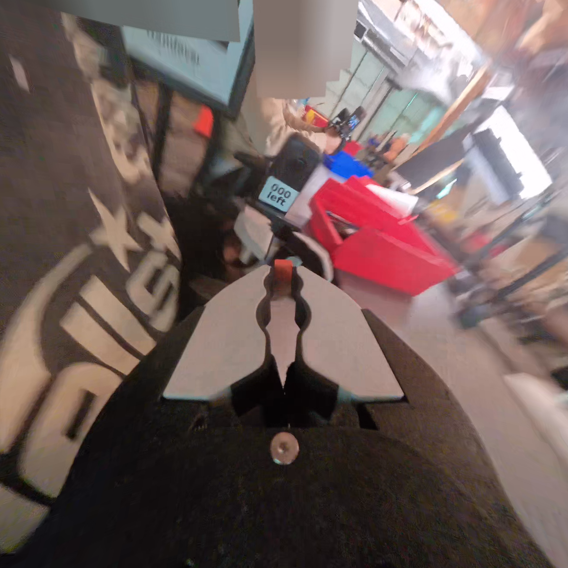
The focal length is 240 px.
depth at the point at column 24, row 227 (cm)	13.0
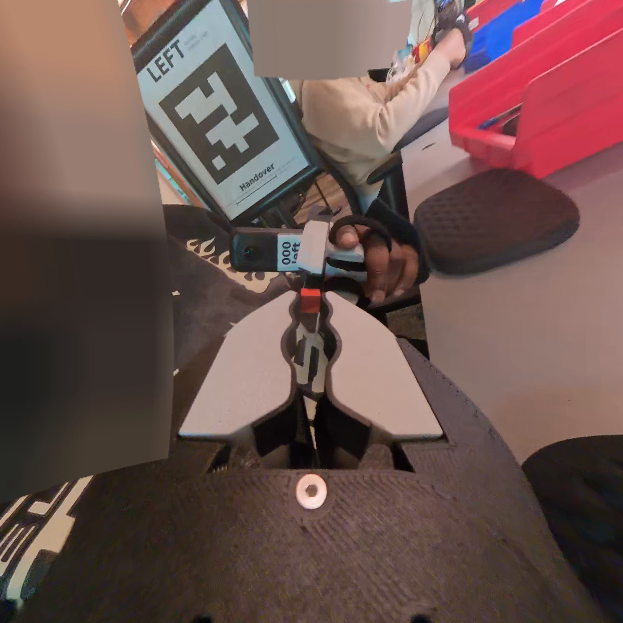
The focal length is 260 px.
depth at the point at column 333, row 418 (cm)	7.2
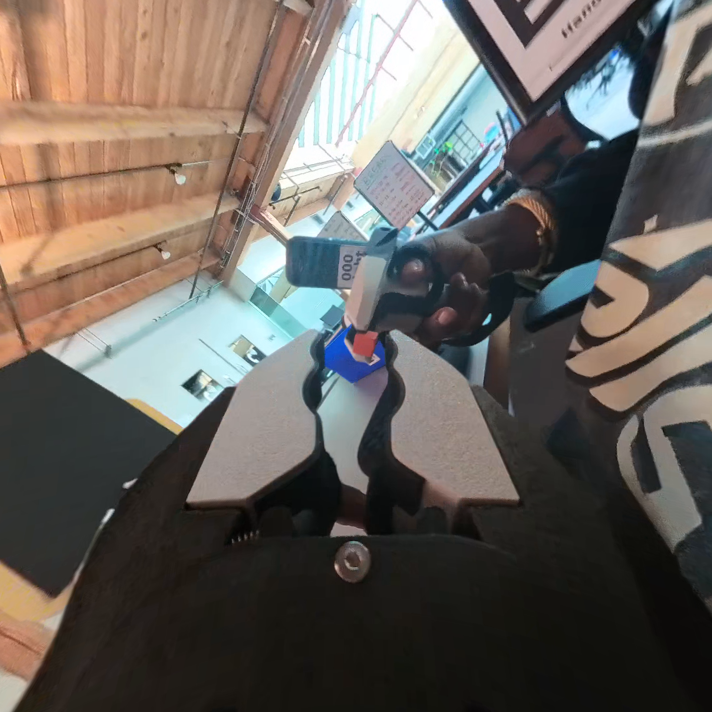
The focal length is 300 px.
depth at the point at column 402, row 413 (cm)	8.3
